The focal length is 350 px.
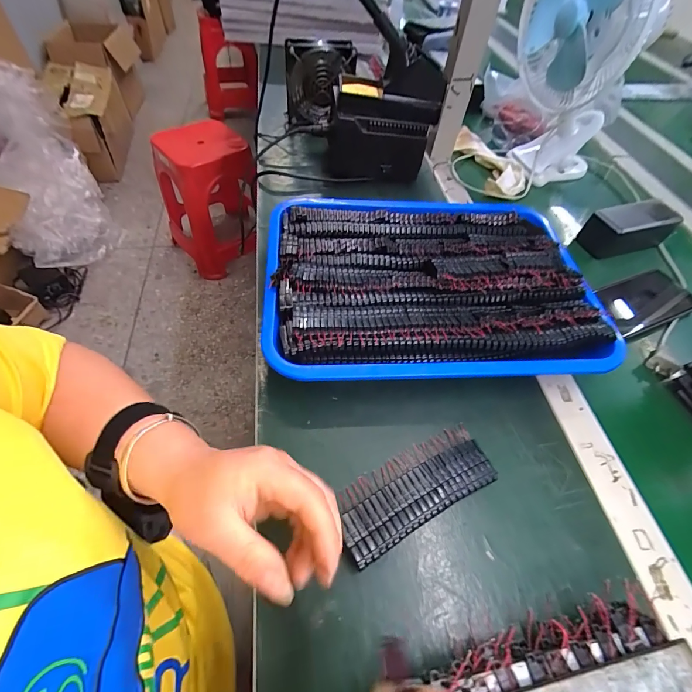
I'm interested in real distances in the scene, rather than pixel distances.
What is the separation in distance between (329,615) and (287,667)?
0.130 ft

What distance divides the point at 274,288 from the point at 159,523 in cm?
22.6

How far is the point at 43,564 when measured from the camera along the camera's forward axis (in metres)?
0.19

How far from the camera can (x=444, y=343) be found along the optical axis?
0.33 meters

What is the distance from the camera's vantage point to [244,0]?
0.94 metres

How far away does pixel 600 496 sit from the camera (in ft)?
1.02

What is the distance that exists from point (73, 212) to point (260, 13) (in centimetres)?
117.5

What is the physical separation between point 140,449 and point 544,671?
0.29 metres

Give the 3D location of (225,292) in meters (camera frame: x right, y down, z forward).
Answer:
(-0.509, -0.226, 1.469)

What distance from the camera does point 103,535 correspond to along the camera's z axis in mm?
230

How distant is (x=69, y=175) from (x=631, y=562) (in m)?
2.05

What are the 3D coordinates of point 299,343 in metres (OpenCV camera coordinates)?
(-0.041, -0.002, 0.309)

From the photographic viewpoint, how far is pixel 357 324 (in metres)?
0.32

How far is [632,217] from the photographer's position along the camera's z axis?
0.50 m

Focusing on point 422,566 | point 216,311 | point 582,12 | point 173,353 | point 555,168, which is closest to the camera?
point 422,566

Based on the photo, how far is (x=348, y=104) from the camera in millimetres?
498

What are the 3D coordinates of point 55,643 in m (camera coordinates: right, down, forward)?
(-0.153, 0.157, 0.184)

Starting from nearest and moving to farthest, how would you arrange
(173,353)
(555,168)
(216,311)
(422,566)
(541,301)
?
(422,566)
(541,301)
(555,168)
(173,353)
(216,311)

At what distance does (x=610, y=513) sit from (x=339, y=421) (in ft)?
0.82

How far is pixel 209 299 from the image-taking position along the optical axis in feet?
4.73

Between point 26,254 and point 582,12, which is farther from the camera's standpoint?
point 26,254

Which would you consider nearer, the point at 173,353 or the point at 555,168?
the point at 555,168

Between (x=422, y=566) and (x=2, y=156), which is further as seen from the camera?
(x=2, y=156)
